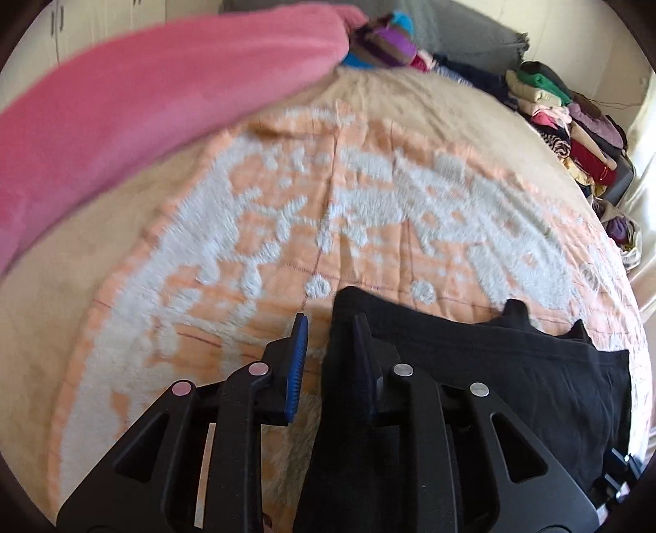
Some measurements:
Operator: Tell me how far into the scene the point at (198, 284) sits, measured from the camera.
Robot: 162 mm
Operator: In this picture, how far from the camera is the pink duvet at (144, 94)?
Robot: 189 mm
Operator: From the camera, how far is the point at (316, 45)?
Robot: 395 mm
Operator: how far the pink duvet at (144, 94) from the point at (215, 246)
Robot: 227 mm
Operator: I need to know which of the point at (350, 107) and the point at (324, 244) is farther from the camera.
Robot: The point at (350, 107)
